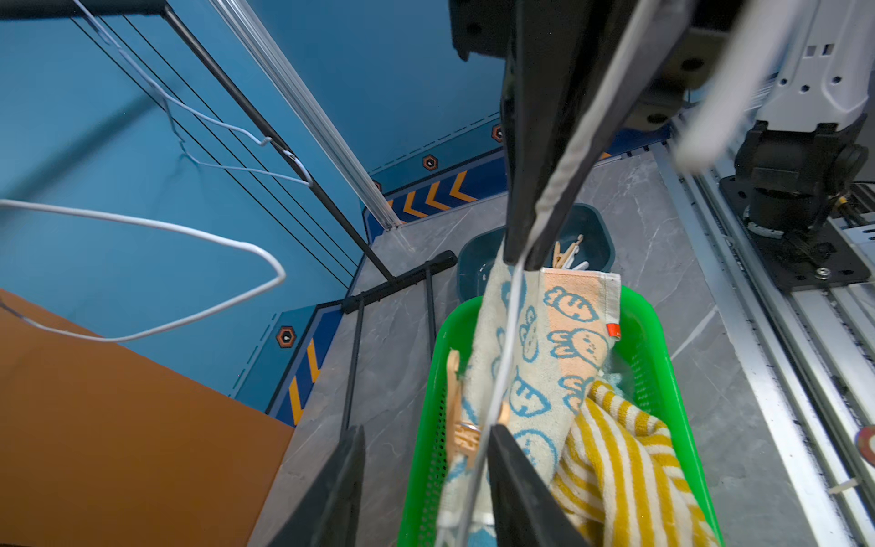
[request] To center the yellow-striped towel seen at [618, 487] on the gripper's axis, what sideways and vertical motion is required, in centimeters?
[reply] 14.0 cm right and 14.8 cm down
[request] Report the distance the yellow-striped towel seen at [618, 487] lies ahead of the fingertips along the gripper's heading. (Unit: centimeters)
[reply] 7.1 cm
